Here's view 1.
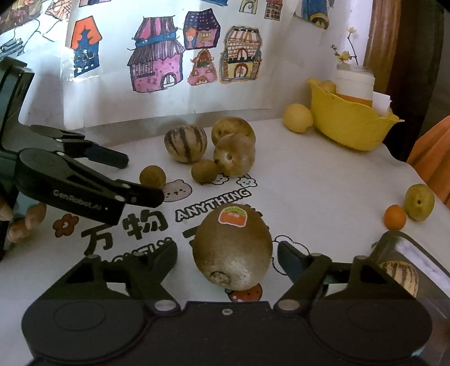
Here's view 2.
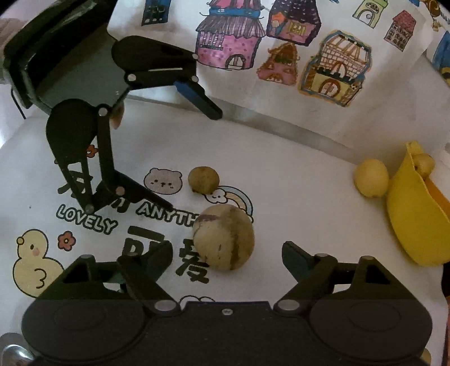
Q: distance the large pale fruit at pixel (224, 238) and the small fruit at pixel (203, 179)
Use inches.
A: 2.8
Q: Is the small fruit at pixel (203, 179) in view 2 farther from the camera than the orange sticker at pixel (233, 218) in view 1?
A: Yes.
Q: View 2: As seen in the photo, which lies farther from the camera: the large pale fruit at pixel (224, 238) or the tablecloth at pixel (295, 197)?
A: tablecloth
